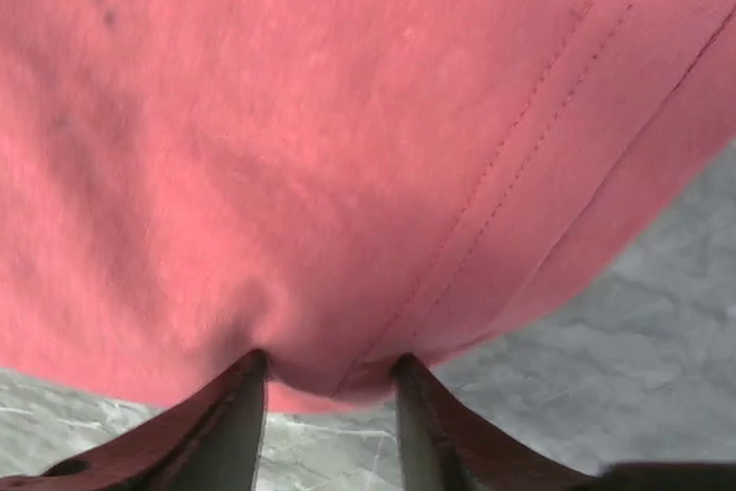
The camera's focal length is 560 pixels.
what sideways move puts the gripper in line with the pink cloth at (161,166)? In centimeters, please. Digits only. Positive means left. 3.8
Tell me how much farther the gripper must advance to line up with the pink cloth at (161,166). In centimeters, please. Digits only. 2.3
